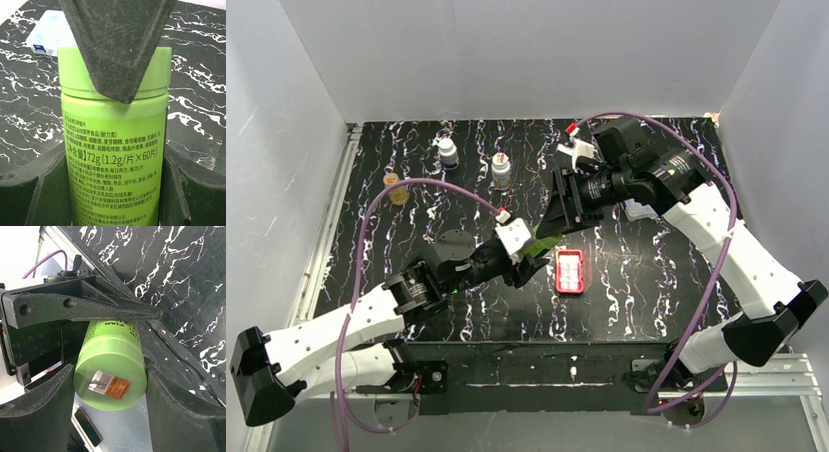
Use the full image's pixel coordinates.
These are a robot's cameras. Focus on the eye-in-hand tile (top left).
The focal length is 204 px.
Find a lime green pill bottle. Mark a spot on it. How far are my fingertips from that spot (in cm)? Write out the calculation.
Where the fingertips would meet: at (115, 139), depth ~ 14.9 cm
Lime green pill bottle: at (115, 141), depth ~ 7.8 cm
Ahead = object depth - fingertip depth = 7.8 - 14.9 = -7.1 cm
Right of the fingertips ~ 0.1 cm
Down from the fingertips ~ -0.8 cm
Straight-line distance = sqrt(ahead**2 + right**2 + down**2) = sqrt((-7.1)**2 + 0.1**2 + (-0.8)**2) = 7.1 cm
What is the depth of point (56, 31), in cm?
53.6
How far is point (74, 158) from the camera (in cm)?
8.8
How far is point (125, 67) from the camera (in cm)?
6.2
